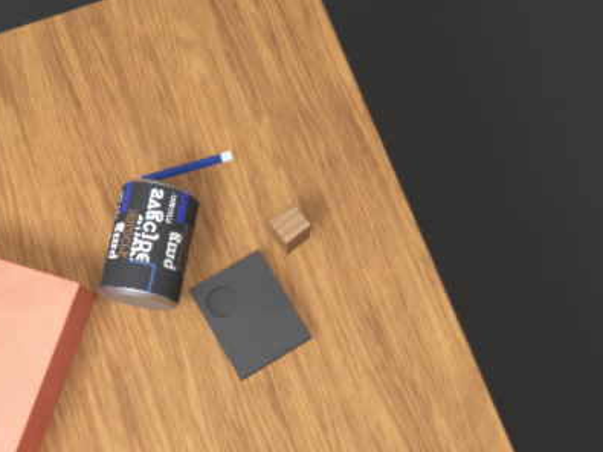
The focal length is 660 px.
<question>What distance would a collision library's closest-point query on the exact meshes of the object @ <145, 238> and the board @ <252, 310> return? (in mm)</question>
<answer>8mm</answer>
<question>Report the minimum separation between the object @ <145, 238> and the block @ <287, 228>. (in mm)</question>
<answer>70mm</answer>
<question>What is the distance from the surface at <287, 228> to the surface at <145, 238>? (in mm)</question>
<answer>132mm</answer>
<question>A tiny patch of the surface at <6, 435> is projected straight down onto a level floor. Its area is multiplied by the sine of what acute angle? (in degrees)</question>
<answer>90 deg</answer>
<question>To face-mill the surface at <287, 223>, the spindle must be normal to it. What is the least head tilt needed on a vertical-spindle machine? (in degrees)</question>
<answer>0 deg</answer>
